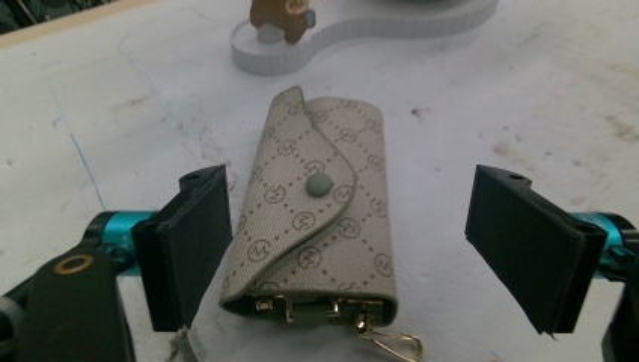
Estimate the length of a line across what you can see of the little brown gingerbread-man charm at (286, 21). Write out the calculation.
True size ~ 4.1 cm
Edges: (250, 21), (314, 21)
Size in pixels = 314 - 250 = 64 px
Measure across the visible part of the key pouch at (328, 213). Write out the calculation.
True size ~ 5.7 cm
Edges: (246, 196), (387, 226)
Size in pixels = sqrt((387 - 246)**2 + (226 - 196)**2) = 144 px
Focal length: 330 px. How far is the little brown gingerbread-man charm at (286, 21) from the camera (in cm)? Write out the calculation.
Depth = focal length * true size / size in pixels = 330 * 4.1 / 64 = 21.1 cm
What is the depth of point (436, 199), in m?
0.158
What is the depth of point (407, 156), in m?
0.176
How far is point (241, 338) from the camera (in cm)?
12.1
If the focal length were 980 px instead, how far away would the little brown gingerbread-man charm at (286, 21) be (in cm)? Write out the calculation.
Depth = focal length * true size / size in pixels = 980 * 4.1 / 64 = 62.8 cm
